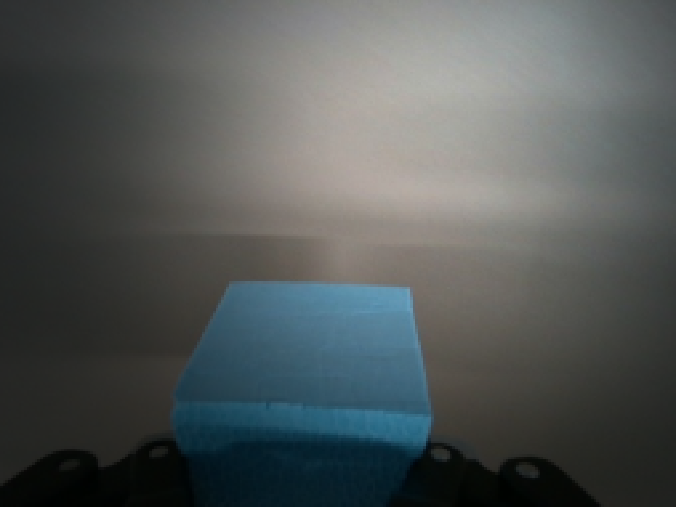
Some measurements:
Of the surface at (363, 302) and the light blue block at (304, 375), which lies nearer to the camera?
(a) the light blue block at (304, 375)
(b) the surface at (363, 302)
(a) the light blue block at (304, 375)
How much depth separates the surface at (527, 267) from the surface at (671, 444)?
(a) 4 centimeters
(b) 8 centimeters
(a) 4 centimeters
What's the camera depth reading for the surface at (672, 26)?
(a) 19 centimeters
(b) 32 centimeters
(a) 19 centimeters
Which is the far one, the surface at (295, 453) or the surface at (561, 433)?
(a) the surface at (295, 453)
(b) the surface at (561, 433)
(b) the surface at (561, 433)
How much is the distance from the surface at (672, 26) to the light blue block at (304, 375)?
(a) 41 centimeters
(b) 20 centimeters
(b) 20 centimeters
